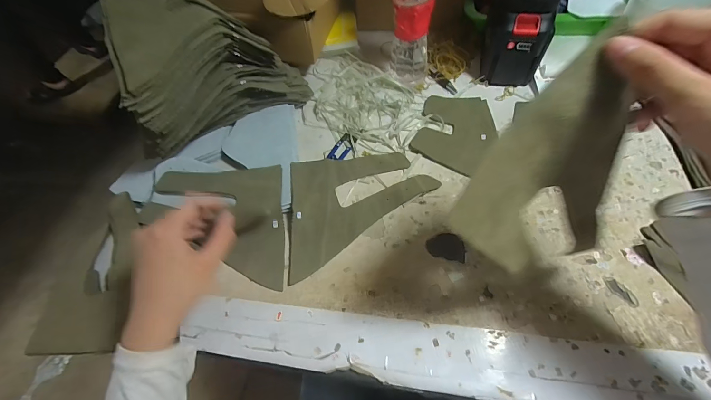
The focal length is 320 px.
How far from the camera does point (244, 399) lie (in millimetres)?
1070

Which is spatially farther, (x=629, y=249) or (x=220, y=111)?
(x=220, y=111)

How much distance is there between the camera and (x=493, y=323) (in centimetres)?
31.8

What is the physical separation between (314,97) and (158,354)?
0.389 metres

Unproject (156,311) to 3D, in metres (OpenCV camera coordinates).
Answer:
(-0.161, 0.091, 0.260)

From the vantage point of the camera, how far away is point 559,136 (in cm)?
21.5

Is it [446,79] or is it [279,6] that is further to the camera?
[446,79]

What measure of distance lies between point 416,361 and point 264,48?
1.357 ft

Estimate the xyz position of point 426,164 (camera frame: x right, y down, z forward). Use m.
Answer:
(0.094, -0.047, 0.424)

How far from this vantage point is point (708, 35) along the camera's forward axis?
0.165 metres

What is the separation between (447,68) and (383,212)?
0.277 m

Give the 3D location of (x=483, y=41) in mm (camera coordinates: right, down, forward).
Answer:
(205, -256, 516)

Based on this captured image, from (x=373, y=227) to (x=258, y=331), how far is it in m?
0.170

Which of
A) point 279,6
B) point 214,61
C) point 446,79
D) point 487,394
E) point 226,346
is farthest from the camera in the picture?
point 446,79

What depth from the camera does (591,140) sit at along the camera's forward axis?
21.5 cm

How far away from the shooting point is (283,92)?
467 mm

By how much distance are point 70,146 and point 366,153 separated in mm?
2139

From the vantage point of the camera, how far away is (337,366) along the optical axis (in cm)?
31.0

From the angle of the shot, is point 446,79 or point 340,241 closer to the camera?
point 340,241

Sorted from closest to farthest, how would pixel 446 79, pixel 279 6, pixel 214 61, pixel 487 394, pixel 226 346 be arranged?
pixel 487 394
pixel 226 346
pixel 214 61
pixel 279 6
pixel 446 79

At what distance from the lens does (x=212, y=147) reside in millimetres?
463

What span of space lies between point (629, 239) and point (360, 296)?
299 millimetres

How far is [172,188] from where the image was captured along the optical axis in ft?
1.371
